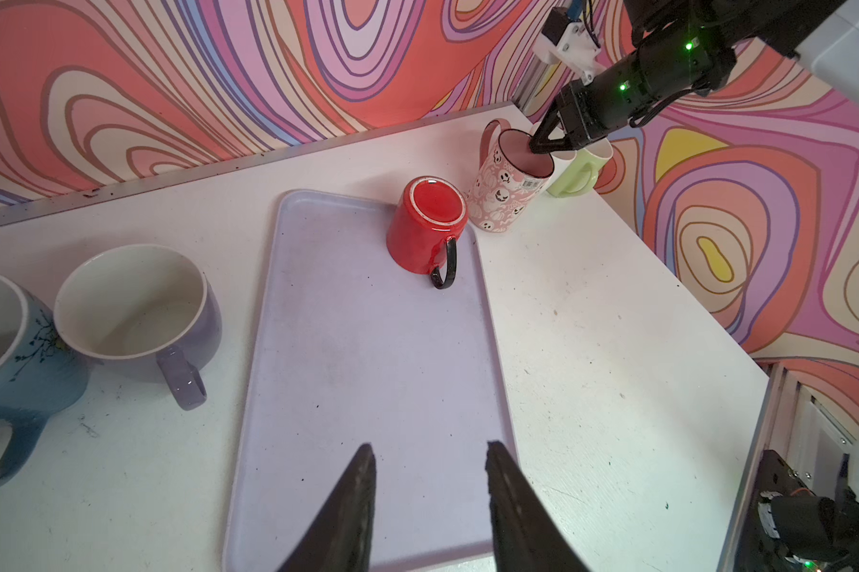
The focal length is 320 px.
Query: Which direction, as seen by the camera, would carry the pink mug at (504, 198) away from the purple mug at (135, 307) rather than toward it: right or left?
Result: right
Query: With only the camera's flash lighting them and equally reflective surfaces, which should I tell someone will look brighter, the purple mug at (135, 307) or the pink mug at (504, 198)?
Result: the purple mug
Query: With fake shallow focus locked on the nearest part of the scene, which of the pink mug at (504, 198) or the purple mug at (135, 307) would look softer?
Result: the pink mug
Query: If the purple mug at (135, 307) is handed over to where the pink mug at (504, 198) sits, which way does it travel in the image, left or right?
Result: right
